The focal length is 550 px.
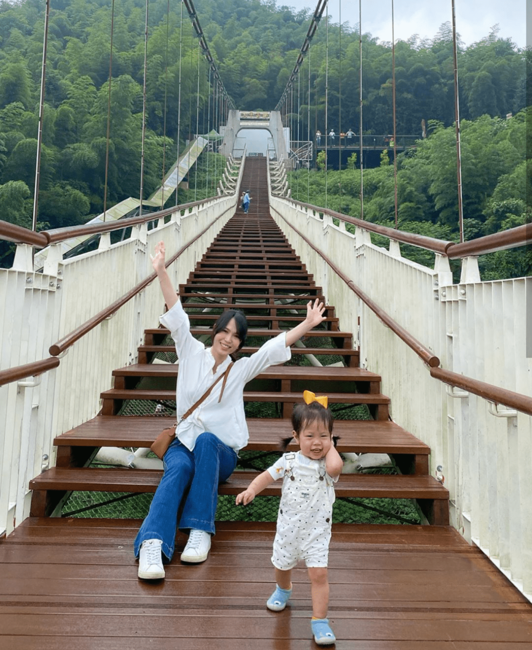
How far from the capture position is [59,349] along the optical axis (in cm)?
246

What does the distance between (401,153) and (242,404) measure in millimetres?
42362

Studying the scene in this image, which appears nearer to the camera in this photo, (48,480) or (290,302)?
(48,480)

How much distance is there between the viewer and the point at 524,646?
148 cm

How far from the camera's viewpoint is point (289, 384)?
353 centimetres

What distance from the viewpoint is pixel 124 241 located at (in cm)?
392

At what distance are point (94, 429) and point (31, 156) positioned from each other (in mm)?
19949

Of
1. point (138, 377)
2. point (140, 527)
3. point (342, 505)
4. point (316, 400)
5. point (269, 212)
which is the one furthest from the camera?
point (269, 212)

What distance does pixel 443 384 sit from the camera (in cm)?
245

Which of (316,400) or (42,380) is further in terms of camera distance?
(42,380)

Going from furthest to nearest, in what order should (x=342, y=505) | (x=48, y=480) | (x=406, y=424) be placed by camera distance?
(x=342, y=505) > (x=406, y=424) > (x=48, y=480)

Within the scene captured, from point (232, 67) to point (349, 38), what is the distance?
25.0 metres

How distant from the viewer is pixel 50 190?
20359 millimetres

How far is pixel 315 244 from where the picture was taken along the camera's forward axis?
275 inches

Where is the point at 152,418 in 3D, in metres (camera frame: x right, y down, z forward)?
(-0.66, 0.54, 3.20)

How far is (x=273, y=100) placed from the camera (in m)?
68.2

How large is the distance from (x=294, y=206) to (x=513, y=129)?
55.7 ft

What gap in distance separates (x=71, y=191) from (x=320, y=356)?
15063 mm

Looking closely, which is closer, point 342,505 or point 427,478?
point 427,478

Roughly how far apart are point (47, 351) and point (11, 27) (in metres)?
26.7

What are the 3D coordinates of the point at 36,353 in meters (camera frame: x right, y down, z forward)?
(-1.01, 0.13, 2.43)

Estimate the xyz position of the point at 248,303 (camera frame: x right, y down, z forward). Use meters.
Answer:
(-0.19, -0.23, 6.00)

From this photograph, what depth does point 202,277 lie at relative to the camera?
6695mm
